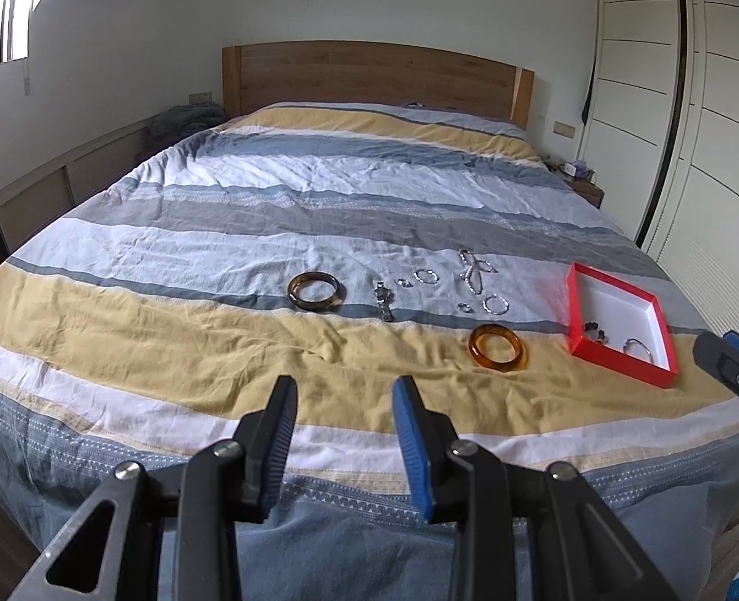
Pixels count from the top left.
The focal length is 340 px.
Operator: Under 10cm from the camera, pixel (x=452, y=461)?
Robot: yes
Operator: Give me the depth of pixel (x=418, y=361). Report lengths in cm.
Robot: 39.3
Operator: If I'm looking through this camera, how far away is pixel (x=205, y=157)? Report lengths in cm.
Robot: 103.5
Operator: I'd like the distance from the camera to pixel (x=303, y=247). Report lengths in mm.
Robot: 560
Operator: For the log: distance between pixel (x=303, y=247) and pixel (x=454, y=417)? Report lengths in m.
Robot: 0.371
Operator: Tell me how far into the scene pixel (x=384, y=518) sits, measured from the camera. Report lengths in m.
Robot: 0.234
